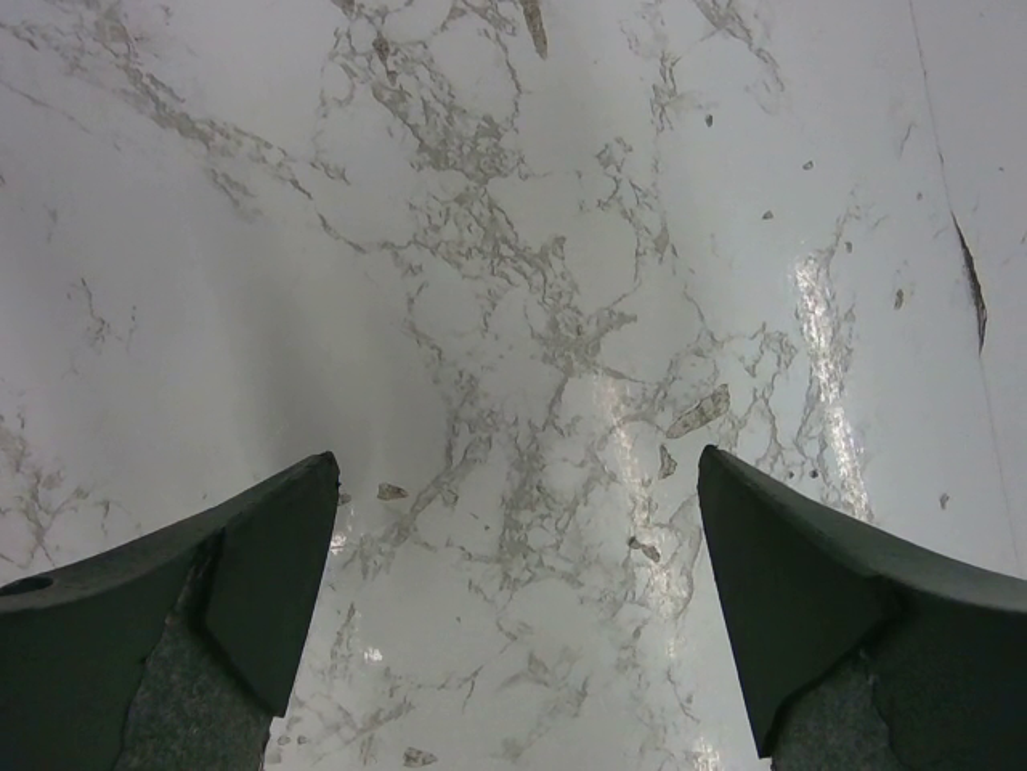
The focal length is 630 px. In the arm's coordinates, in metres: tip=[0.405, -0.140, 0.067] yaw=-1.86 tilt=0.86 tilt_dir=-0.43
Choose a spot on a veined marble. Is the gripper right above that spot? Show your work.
Veined marble: at (507, 252)
Where the gripper would land: (490, 441)
Offset right in the image: about 0.006 m
Offset up in the image: about 0.060 m
Image right, in the arm's axes = (cos(yaw), sin(yaw)) = (cos(-1.86), sin(-1.86)) = (-0.285, -0.958)
Image up, in the arm's axes = (-sin(yaw), cos(yaw)) = (0.958, -0.285)
Move = offset right * image right + offset up * image up = 0.006 * (-0.285, -0.958) + 0.060 * (0.958, -0.285) = (0.056, -0.023) m
Goal = tip + move = (0.405, -0.140) + (0.056, -0.023) = (0.461, -0.163) m
Distance to move = sqrt(0.056^2 + (-0.023)^2) = 0.061 m
Lined up (within 0.02 m)? 0.061 >= 0.02, so no
